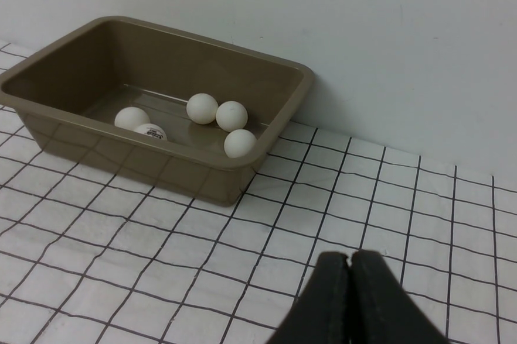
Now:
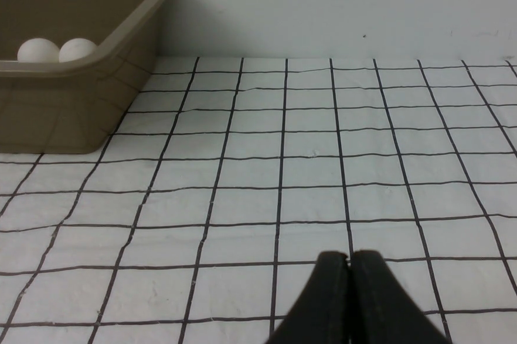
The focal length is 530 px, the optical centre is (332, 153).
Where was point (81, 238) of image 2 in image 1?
[212, 284]
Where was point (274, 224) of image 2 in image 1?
hidden
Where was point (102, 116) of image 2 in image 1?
[241, 185]
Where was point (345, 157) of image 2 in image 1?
[407, 262]
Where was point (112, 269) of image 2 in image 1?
[229, 316]
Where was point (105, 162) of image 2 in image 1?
[235, 219]
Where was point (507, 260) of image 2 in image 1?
out of view
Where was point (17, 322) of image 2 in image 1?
[167, 341]
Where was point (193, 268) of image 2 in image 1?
hidden
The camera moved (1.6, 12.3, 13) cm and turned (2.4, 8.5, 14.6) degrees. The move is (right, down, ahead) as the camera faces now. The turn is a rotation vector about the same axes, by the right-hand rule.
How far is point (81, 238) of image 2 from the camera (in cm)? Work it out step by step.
Same point in image 1: (212, 284)
Lens distortion: small
With the camera's turn undone = (212, 284) rotated by (-2.4, -8.5, -14.6) degrees = (167, 351)
Parallax in y = 351 - 238 = 113 px
Pixels from centre = 351 - 153 = 198 px
Depth = (focal length * move down - pixels from centre * move ahead) / parallax = (530 * 12.3 - 198 * 13) / 113 = (6519 - 2574) / 113 = 3945 / 113 = 34.9 cm
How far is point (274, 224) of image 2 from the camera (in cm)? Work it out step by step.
Same point in image 1: hidden, so can't triangulate
Estimated depth ≈ 36.2 cm
